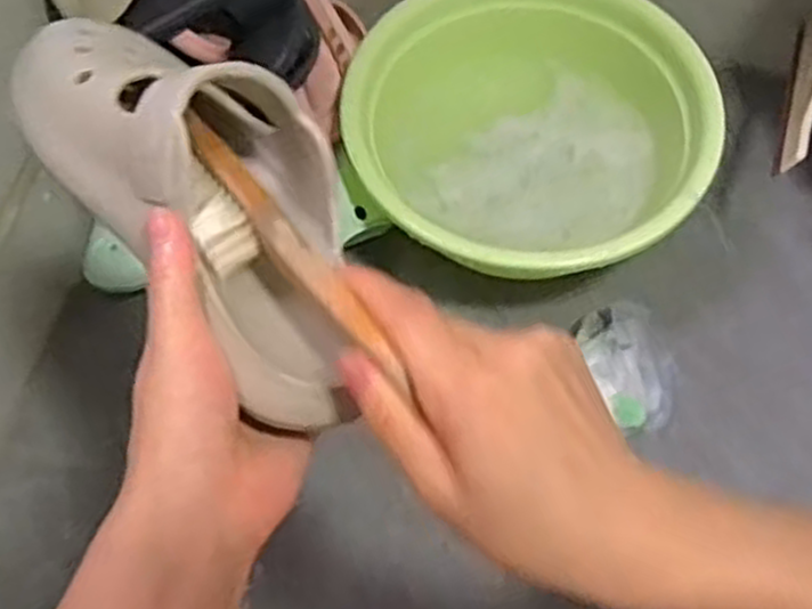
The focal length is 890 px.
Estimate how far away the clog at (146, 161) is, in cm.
40.4
